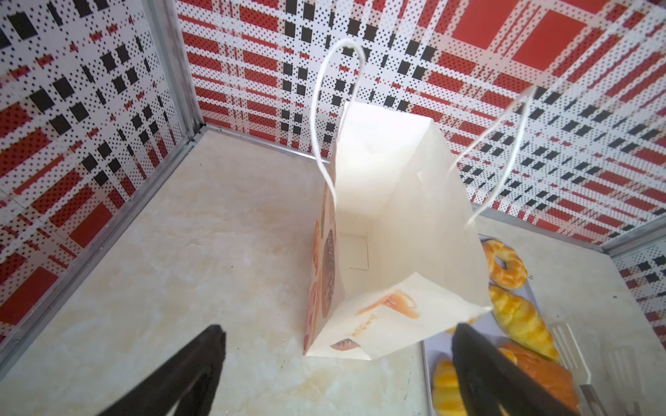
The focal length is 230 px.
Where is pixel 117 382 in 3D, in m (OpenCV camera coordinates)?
(-0.272, 0.203, 0.287)

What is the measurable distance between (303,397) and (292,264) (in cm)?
18.2

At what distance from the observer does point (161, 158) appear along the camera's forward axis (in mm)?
532

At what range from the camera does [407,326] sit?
220 millimetres

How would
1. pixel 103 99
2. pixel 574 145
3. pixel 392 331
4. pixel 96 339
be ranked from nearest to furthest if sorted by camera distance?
1. pixel 392 331
2. pixel 96 339
3. pixel 103 99
4. pixel 574 145

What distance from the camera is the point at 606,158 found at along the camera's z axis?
1.690 ft

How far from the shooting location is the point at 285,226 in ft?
1.513

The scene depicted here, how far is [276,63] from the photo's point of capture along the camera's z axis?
469 mm

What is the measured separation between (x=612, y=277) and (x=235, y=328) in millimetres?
894

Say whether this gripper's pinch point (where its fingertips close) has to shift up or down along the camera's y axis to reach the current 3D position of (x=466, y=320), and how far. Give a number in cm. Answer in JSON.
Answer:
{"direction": "down", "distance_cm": 3.1}

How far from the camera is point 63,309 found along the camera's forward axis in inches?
12.37

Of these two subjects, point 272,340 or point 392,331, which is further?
point 272,340

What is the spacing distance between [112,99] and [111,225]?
20.5cm

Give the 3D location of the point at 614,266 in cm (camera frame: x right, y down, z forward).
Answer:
(74.0, 15.2, 62.5)

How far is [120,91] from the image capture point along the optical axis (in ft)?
1.284

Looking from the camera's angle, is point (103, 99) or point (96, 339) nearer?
point (96, 339)

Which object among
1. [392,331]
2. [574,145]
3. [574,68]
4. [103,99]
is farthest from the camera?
[574,145]

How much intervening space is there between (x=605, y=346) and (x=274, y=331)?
670 mm

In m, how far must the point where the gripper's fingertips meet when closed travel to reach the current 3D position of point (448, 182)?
0.197

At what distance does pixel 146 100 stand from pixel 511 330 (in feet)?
2.602

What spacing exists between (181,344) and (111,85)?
0.391m

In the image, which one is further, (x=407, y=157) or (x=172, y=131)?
(x=172, y=131)

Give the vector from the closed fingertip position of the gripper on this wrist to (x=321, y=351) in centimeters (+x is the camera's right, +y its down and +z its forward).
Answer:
(-2.4, 14.7, 24.5)

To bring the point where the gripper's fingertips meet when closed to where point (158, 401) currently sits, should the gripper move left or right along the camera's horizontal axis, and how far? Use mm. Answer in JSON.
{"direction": "left", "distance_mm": 49}

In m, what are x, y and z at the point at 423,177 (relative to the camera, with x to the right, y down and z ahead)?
(0.103, -0.031, 0.283)

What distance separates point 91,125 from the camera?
0.359 meters

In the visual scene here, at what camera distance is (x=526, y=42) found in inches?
15.20
